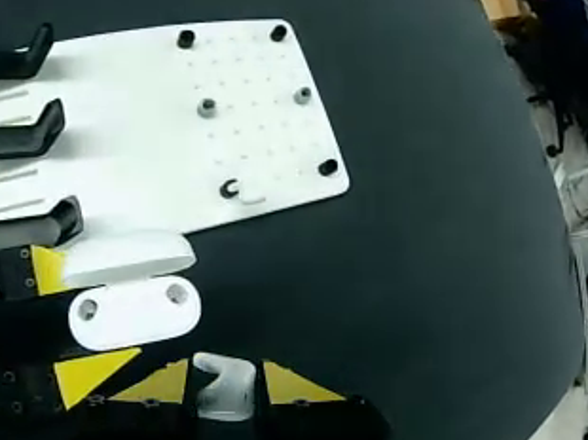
1. Give me the depth of the white board at (183, 116). (in centimetres)
26.3
2. Check whether the spot at pixel (128, 366) lies at a greater depth than the spot at pixel (549, 211). (Y/N)
N.
3. Of the two, the spot at pixel (511, 201) and the spot at pixel (200, 188), which one is farther back?
spot at pixel (511, 201)
